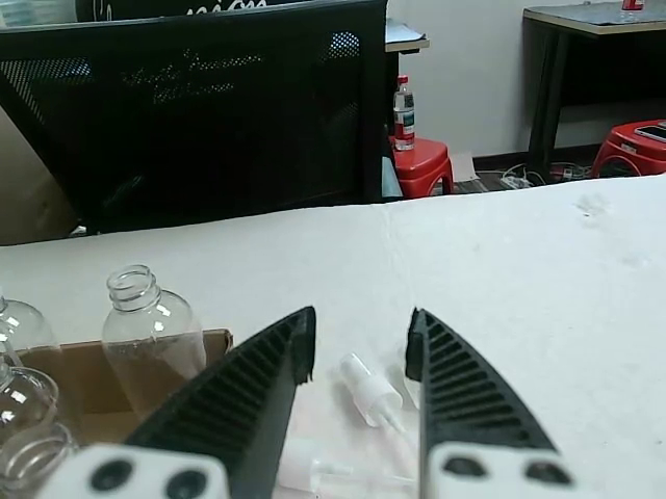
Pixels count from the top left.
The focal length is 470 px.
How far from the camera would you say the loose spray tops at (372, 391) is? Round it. ~10 inches.
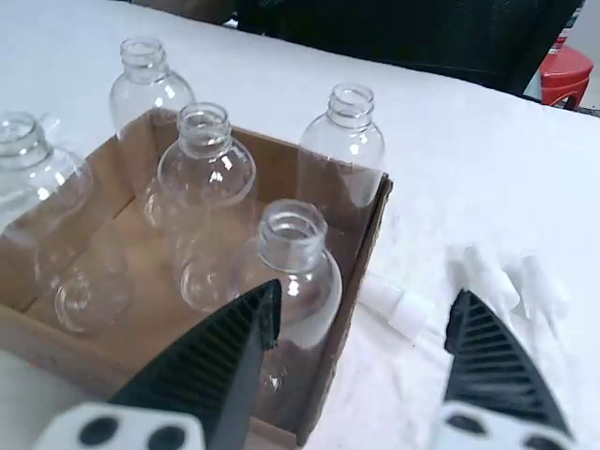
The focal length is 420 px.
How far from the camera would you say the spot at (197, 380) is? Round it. ~4 inches.
